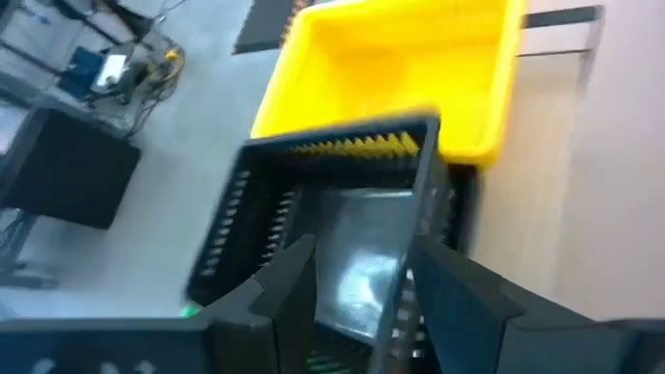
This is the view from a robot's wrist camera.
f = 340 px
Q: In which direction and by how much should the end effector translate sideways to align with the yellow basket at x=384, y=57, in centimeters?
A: 6.1 cm right
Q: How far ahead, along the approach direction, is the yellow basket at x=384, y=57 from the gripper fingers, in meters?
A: roughly 0.432 m
